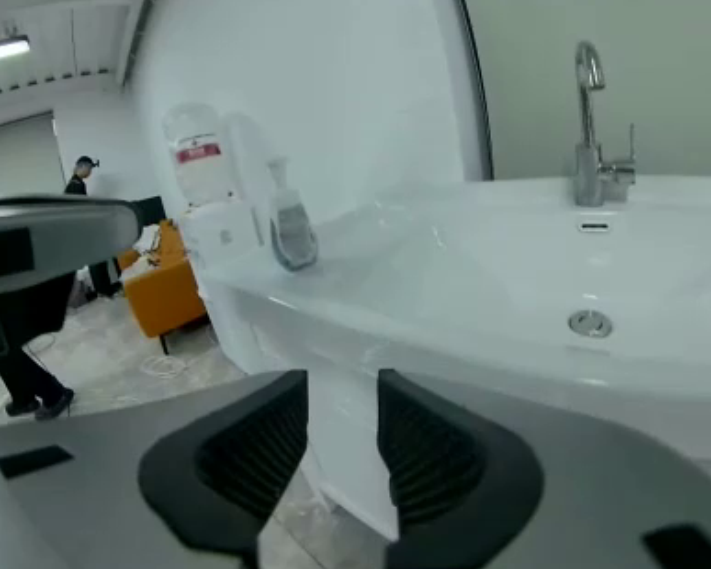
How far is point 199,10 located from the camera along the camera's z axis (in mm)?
887

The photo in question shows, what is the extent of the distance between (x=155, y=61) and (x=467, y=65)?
2.524 metres

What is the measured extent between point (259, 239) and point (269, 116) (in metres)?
0.576

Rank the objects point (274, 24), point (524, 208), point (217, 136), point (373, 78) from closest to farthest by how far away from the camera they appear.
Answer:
point (524, 208)
point (373, 78)
point (274, 24)
point (217, 136)

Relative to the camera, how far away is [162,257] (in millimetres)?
2194

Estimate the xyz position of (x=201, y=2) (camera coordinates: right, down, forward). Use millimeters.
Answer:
(-784, -1423, 854)

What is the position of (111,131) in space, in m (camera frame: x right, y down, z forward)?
(-3.087, -1.829, 2.408)

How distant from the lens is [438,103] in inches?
20.47

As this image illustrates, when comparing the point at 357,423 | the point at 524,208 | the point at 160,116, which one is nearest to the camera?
the point at 357,423

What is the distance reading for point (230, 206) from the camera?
1130 millimetres

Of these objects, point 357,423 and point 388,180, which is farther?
point 388,180

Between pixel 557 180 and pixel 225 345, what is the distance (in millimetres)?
1574

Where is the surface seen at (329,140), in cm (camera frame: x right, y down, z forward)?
(-7.4, -43.3, 76.1)

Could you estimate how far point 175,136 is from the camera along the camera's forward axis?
0.938 m

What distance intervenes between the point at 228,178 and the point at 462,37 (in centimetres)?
107.6

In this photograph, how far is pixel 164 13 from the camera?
1.138 m

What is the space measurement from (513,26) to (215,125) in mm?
1175

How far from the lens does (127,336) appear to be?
71.80 inches

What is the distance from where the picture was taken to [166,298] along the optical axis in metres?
1.534

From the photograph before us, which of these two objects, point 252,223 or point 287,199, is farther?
point 252,223

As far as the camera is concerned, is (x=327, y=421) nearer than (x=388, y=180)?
Yes

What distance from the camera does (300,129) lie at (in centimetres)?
82.0

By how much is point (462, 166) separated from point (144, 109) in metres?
3.297
